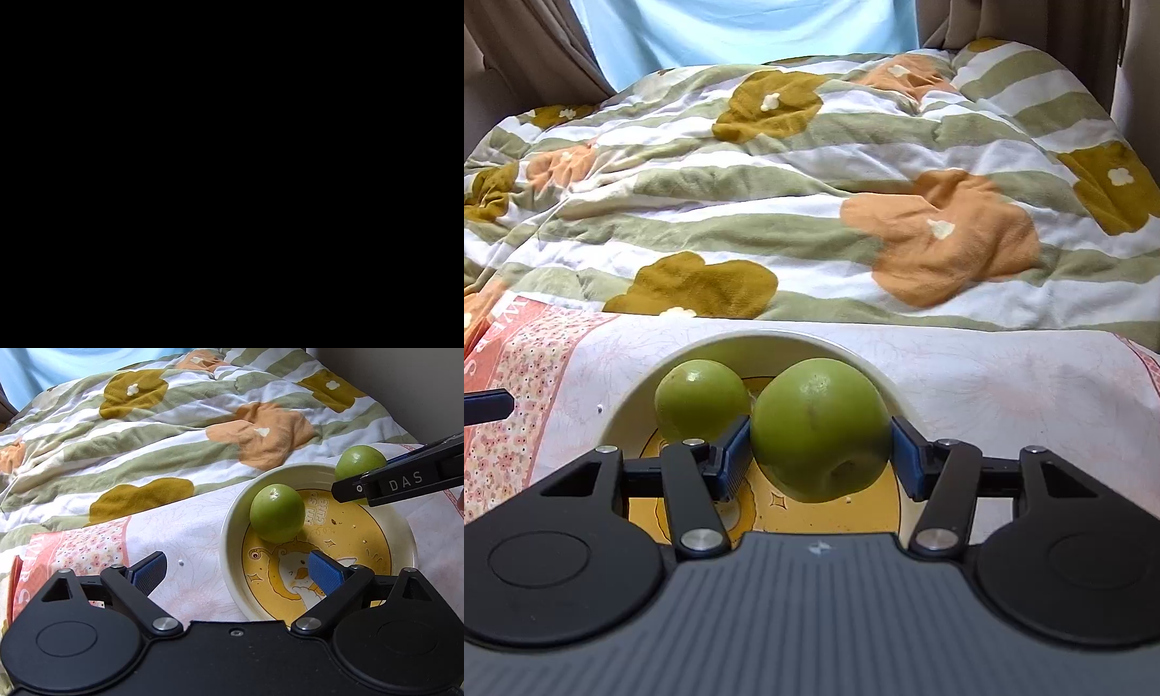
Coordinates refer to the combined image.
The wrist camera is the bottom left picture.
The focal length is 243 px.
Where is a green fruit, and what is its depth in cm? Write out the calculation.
Location: (277, 513)
Endpoints: (270, 543), (284, 484)
Apparent size = √((284 - 270)² + (543 - 484)²) = 61 px
Real size ≈ 5.6 cm
Distance from the camera = focal length · real size / apparent size = 243 · 5.6 / 61 = 22.3 cm
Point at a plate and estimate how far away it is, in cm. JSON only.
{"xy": [231, 533], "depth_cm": 22.2}
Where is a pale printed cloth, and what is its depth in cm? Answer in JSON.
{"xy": [182, 520], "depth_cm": 26.9}
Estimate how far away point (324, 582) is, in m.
0.117
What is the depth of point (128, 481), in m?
0.543
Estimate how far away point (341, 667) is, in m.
0.044
